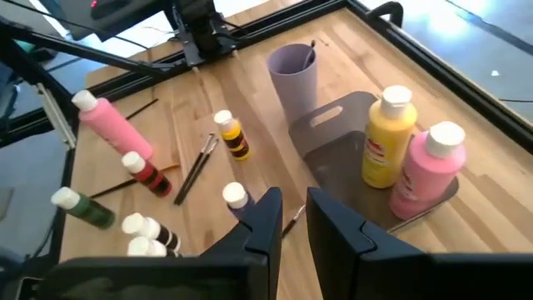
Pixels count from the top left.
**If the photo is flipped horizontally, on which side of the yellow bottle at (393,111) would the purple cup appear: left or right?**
Right.

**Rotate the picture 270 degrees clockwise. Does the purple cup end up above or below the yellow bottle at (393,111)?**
Below.

